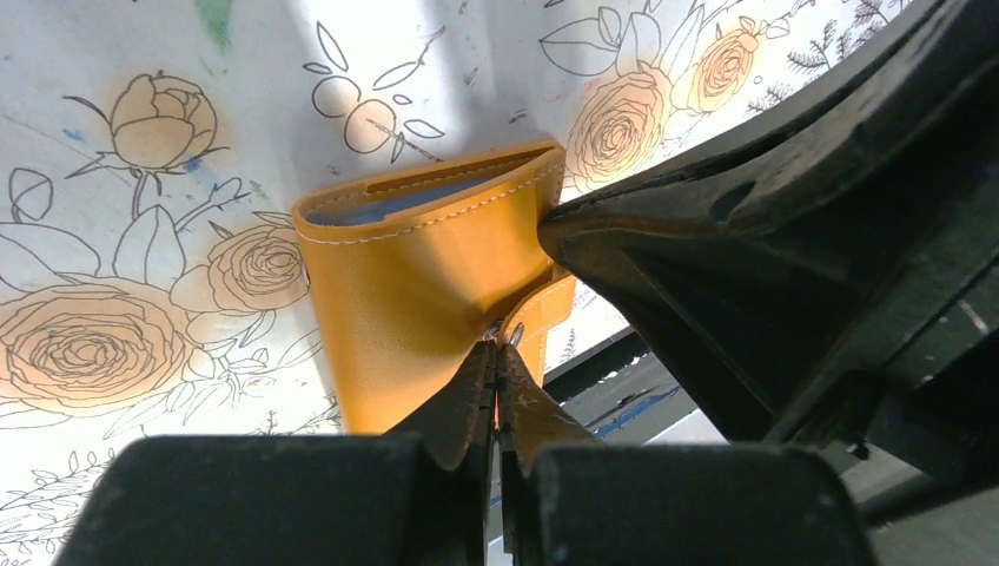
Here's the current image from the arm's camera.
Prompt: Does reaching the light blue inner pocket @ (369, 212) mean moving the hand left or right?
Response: left

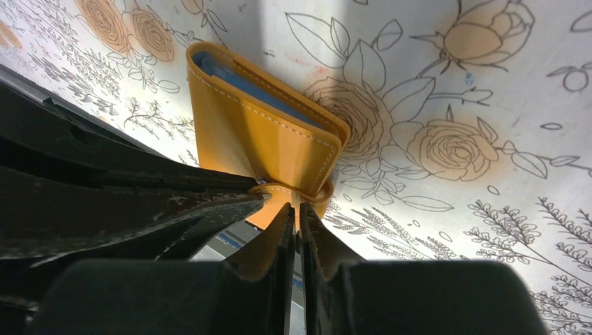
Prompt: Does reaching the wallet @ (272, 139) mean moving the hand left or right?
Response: left

